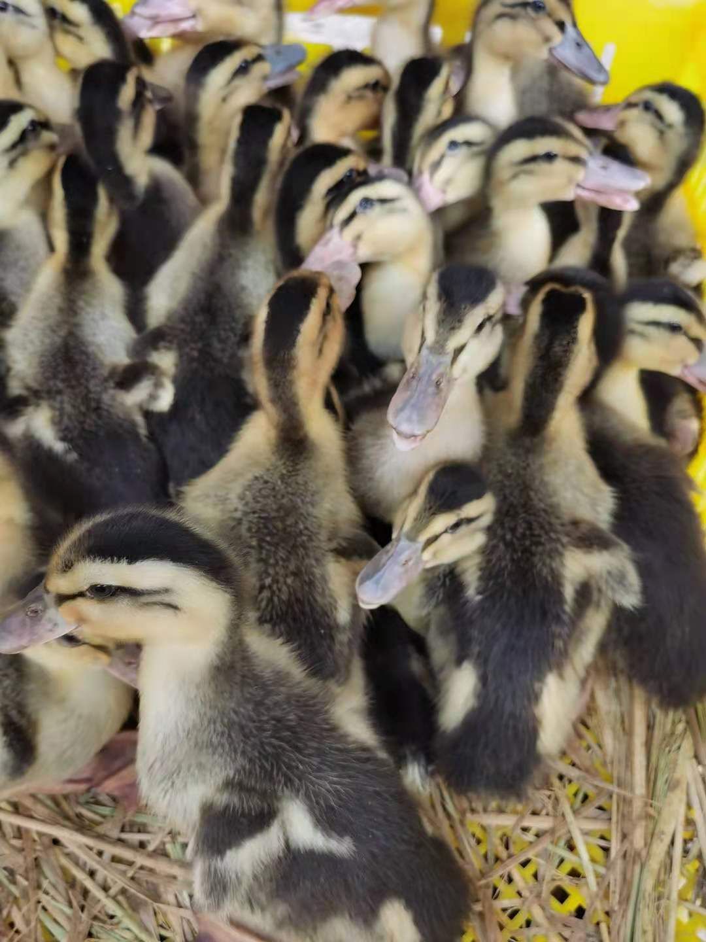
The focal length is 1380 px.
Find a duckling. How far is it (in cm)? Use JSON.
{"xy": [516, 563], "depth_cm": 42.5}
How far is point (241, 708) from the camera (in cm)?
39.3
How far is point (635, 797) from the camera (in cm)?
45.8
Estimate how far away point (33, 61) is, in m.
0.551
